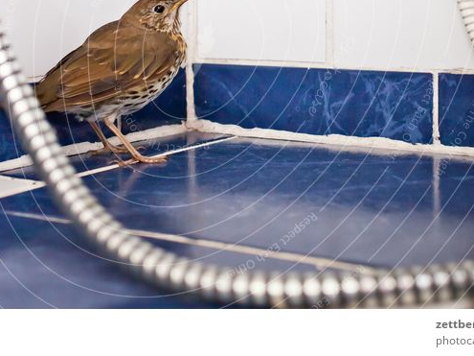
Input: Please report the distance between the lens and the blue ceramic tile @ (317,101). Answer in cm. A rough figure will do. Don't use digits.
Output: one hundred twelve centimetres
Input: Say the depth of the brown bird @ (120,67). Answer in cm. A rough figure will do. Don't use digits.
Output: one hundred one centimetres
